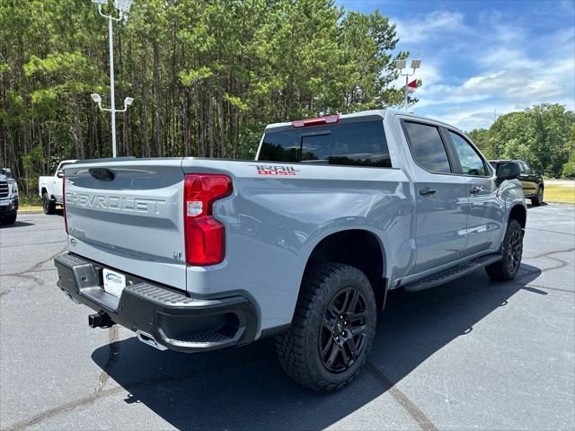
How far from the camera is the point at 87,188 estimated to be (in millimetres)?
2885

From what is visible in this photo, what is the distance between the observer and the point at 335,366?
285 centimetres

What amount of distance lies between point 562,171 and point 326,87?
64565 millimetres

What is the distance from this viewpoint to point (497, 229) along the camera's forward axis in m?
5.01

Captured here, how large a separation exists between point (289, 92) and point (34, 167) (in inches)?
577

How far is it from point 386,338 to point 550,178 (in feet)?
263

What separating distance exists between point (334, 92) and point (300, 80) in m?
2.71

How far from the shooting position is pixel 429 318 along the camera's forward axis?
4289 mm

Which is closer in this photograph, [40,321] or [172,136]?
[40,321]

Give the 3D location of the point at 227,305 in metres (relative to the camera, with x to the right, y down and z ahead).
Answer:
(-0.31, 0.47, 2.10)

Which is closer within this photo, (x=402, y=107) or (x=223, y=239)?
(x=223, y=239)

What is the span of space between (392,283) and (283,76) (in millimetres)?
20811

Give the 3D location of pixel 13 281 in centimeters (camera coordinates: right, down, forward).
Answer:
(-366, 88, 545)

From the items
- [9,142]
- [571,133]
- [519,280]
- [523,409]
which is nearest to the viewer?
[523,409]

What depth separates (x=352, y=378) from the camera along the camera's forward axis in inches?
114

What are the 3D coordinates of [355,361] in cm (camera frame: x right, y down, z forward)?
(49, 105, 294)

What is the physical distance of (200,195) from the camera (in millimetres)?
2074

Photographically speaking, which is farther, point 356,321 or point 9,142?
point 9,142

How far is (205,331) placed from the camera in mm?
2164

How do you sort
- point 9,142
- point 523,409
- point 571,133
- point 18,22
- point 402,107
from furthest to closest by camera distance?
point 571,133
point 402,107
point 9,142
point 18,22
point 523,409

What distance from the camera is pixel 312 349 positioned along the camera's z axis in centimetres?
258

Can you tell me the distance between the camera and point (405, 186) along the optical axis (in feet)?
10.9

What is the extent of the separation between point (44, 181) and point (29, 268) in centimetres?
942
